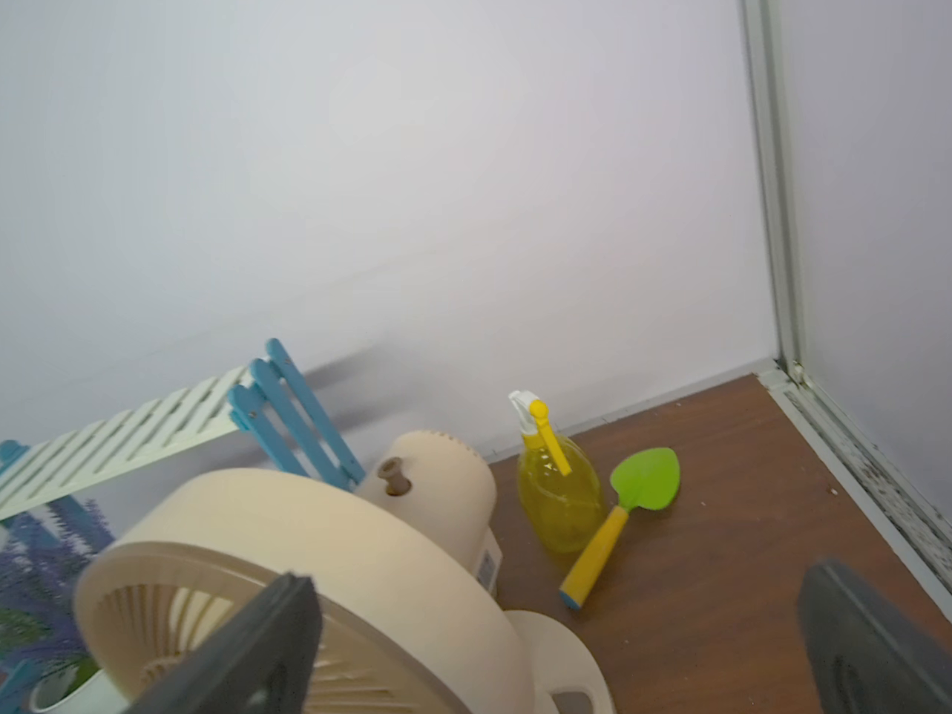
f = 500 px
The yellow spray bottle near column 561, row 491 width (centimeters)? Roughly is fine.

about 7cm

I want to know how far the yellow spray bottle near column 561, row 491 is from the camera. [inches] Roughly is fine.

about 20in

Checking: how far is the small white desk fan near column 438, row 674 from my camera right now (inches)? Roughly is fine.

about 8in

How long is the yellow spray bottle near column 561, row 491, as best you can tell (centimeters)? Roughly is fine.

about 17cm

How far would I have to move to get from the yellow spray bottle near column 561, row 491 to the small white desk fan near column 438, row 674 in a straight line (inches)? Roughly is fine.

about 12in

